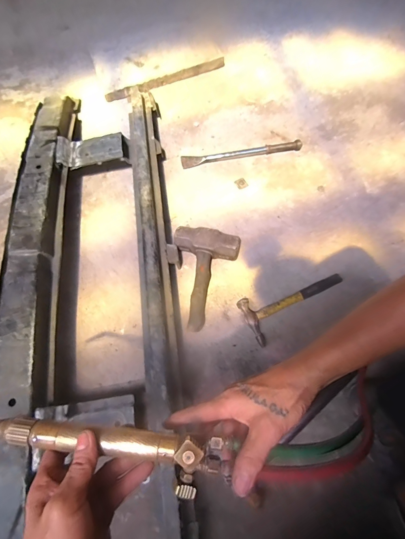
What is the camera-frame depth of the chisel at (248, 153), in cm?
83.4
